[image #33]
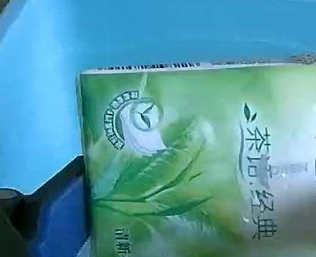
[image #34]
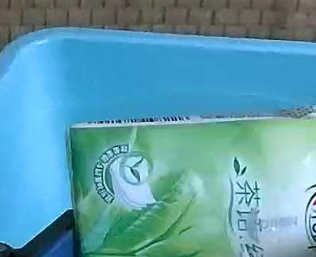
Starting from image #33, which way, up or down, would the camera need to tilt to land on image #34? Up.
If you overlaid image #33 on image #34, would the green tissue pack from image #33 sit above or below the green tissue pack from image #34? Above.
